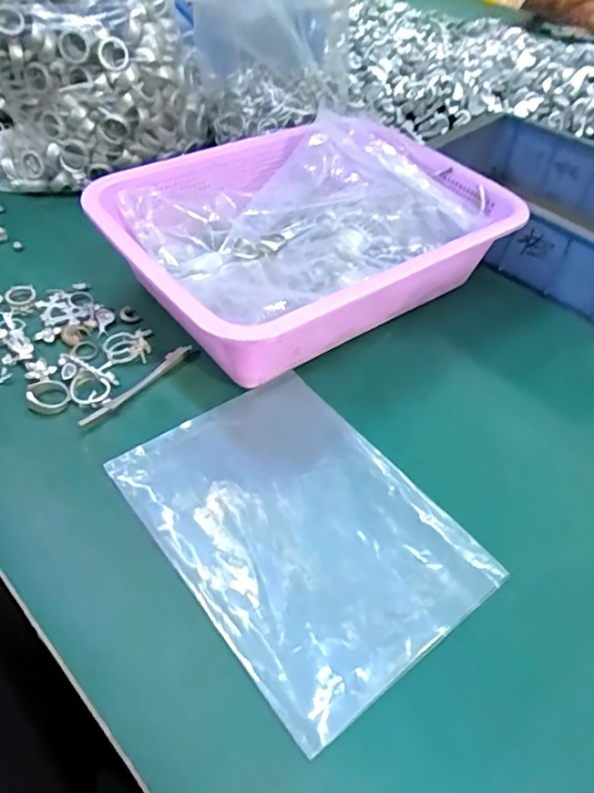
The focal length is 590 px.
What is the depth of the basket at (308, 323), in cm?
47.5
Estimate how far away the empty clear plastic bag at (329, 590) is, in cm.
34.6
